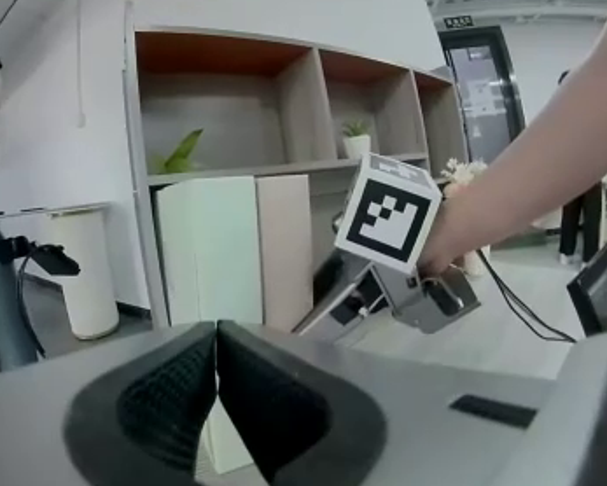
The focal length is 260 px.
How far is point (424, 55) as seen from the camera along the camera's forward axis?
79.5cm

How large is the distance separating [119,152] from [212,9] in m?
0.913

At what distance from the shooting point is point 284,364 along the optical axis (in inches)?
3.27

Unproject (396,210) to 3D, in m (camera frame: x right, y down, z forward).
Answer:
(0.069, -0.022, 0.204)

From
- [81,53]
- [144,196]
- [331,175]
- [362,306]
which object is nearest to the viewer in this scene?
[362,306]

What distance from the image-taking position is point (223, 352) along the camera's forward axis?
105 millimetres

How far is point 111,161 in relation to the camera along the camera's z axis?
117.8cm

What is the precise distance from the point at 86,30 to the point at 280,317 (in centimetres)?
213.5

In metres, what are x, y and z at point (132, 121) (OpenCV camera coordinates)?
(-0.200, -0.146, 0.248)

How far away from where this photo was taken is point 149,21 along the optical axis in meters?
0.919

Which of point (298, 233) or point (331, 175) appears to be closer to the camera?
point (298, 233)

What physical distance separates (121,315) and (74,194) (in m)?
0.899

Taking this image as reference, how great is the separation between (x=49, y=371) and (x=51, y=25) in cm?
277.2

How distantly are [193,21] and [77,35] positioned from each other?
1107 millimetres

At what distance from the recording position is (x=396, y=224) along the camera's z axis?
0.206 metres

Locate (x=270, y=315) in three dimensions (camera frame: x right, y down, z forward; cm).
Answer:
(-2.8, 6.7, 24.6)

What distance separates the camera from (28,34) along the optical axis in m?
1.060

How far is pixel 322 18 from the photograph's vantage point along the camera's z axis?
0.813 meters

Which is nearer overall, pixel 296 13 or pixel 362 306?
pixel 362 306

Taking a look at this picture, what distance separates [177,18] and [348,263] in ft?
4.636

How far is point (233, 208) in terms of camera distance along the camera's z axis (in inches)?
8.21

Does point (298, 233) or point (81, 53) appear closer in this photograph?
point (298, 233)

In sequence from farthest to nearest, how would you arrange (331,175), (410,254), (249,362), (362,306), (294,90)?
(331,175) > (294,90) > (362,306) > (410,254) > (249,362)
